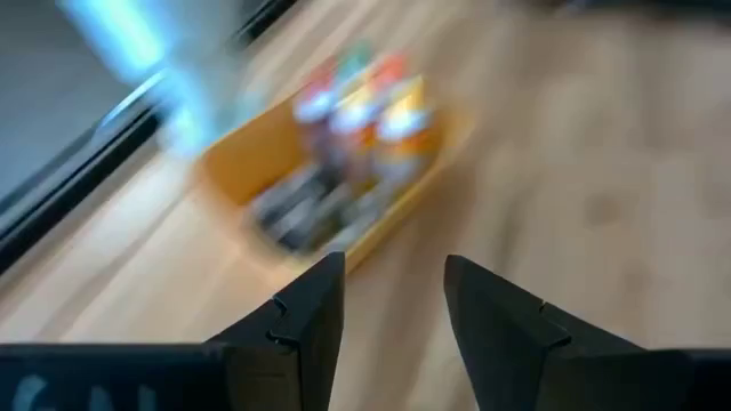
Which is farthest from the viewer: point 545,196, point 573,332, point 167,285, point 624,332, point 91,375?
point 545,196

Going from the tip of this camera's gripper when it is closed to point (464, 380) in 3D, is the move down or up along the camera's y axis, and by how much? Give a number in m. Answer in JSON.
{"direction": "down", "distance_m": 0.106}

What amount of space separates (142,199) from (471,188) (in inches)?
13.10

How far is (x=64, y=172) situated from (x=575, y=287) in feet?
1.705

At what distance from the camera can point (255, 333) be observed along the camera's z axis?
0.060 metres

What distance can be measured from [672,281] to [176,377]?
0.379 meters

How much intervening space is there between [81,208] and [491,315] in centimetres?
43.8

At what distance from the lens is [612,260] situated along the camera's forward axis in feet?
1.025

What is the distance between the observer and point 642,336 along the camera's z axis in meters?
0.277

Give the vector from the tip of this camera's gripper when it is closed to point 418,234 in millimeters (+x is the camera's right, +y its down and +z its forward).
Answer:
(36, 5, 228)

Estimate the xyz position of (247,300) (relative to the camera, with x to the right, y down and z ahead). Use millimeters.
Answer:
(-102, 78, 311)

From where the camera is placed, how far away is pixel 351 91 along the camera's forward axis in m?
0.303

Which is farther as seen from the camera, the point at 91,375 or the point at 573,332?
the point at 573,332

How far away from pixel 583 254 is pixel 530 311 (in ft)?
0.957

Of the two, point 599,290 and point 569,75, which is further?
point 569,75

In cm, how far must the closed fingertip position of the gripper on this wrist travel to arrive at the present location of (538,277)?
24.1

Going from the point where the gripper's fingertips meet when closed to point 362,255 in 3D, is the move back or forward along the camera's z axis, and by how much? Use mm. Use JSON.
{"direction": "forward", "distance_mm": 210}

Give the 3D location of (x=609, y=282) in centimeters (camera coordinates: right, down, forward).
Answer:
(19.9, 6.1, 30.2)

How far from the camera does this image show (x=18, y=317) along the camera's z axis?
31.2 cm

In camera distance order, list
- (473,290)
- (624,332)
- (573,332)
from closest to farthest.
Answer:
(573,332), (473,290), (624,332)

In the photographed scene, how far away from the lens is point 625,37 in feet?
1.596

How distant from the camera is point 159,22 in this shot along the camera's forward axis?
303 millimetres

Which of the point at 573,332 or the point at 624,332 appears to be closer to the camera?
the point at 573,332

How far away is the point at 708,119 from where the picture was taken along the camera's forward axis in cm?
39.6

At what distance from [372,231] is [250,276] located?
11.4 cm

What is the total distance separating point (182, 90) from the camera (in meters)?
0.356

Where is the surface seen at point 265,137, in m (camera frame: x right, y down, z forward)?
(-0.090, -0.062, 0.323)
